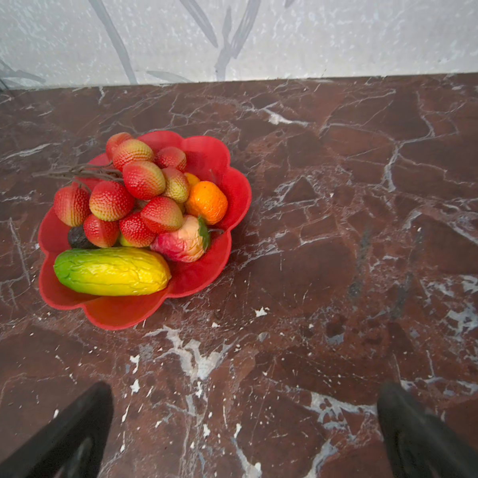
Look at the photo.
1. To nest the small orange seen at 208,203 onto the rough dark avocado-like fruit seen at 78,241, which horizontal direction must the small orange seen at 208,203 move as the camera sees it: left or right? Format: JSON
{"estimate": "left"}
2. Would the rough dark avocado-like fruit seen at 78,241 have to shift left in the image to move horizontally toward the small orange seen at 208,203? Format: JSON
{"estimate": "no"}
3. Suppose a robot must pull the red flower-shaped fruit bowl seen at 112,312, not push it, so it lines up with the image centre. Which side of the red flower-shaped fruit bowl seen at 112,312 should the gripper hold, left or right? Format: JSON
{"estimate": "right"}
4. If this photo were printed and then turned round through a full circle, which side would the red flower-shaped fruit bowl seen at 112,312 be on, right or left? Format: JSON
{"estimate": "left"}
